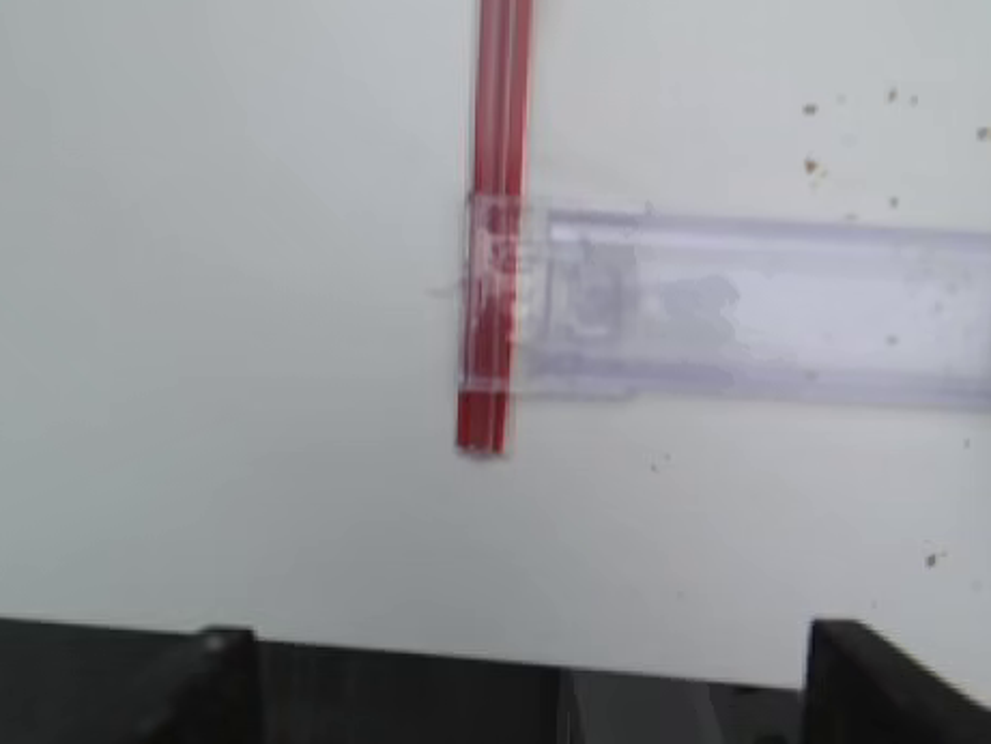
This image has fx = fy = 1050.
Query: How far away along the pointing direction is the red strip located at <495, 353> from the gripper fingertips, in metres? Tell me briefly.
Result: Something like 0.110m.
Query: What horizontal-and-vertical displacement aligns the gripper with the red strip located at <495, 353>, in metres? Tell me briefly.
Result: Just 0.006m to the left and 0.010m up.
